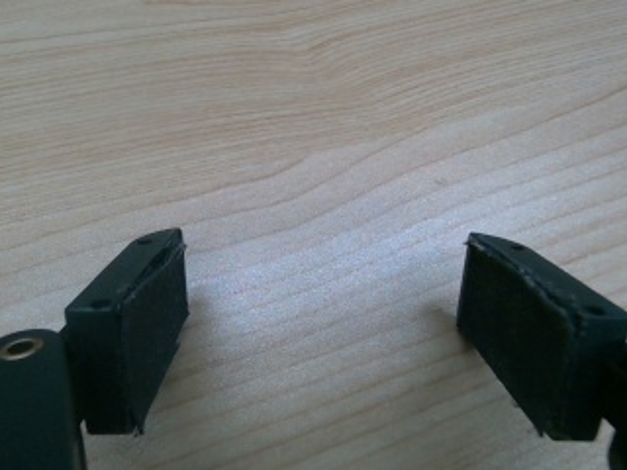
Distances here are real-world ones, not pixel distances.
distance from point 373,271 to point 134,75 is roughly 107 mm
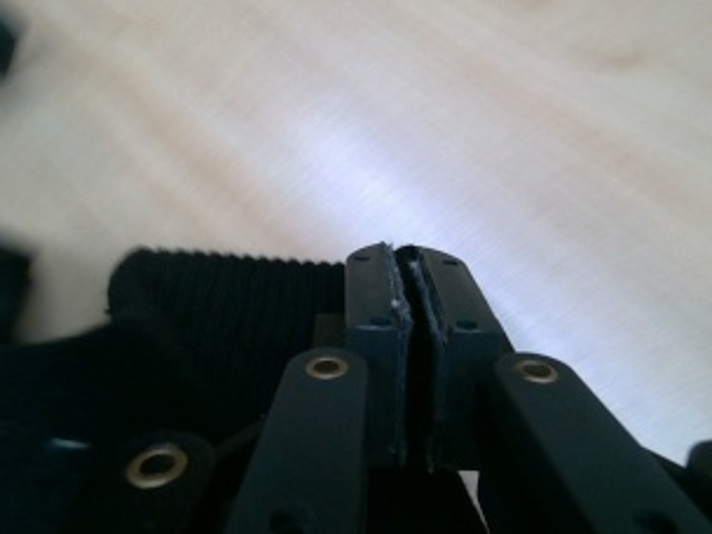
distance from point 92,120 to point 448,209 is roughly 101 mm
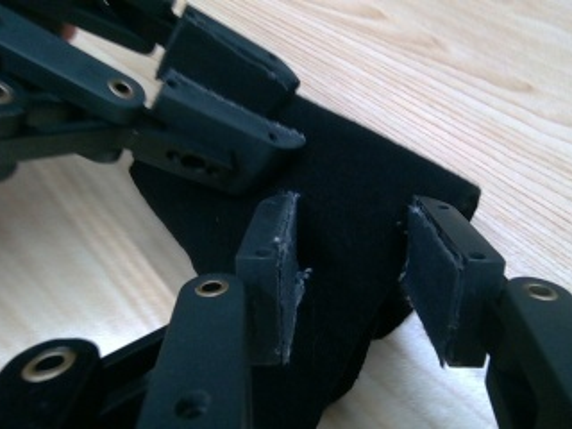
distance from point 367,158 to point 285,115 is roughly 34 mm
